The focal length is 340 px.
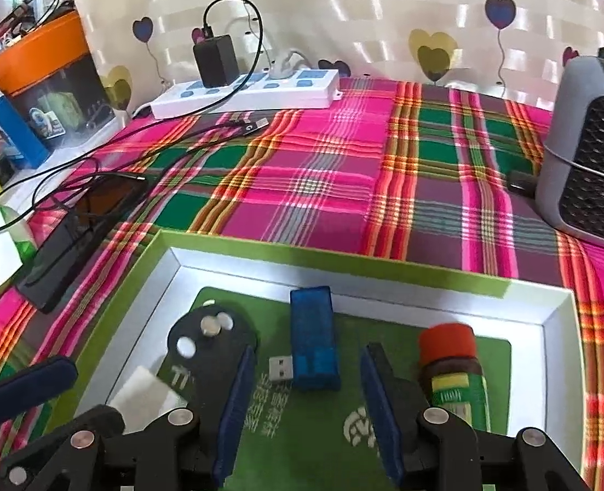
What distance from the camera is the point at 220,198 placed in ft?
0.882

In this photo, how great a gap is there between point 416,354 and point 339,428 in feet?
0.176

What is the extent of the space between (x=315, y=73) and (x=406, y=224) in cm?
26.4

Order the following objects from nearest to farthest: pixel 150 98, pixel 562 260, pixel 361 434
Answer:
pixel 361 434
pixel 562 260
pixel 150 98

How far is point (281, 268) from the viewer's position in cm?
18.8

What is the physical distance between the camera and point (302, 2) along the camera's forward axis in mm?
355

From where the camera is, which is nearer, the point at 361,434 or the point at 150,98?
the point at 361,434

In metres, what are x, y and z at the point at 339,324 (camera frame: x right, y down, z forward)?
(0.020, 0.042, 0.176)

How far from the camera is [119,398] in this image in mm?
140

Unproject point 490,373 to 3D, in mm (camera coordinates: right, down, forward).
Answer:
(96, 64, 143)

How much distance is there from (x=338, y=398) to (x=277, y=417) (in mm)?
31

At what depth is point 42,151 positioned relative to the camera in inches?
17.26

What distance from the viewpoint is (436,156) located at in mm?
277

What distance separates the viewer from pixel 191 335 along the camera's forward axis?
156 millimetres

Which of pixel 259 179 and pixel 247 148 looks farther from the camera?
pixel 247 148

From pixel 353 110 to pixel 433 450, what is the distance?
349mm

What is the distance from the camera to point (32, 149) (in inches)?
16.48
